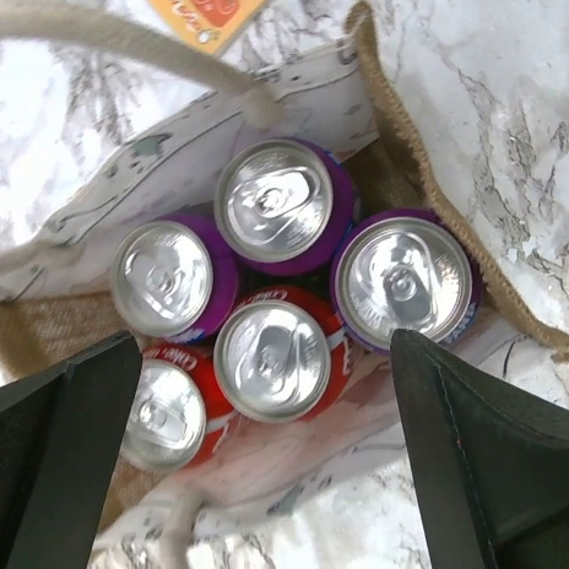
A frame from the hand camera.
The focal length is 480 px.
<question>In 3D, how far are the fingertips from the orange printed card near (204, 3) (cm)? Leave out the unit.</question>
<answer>28.3</answer>
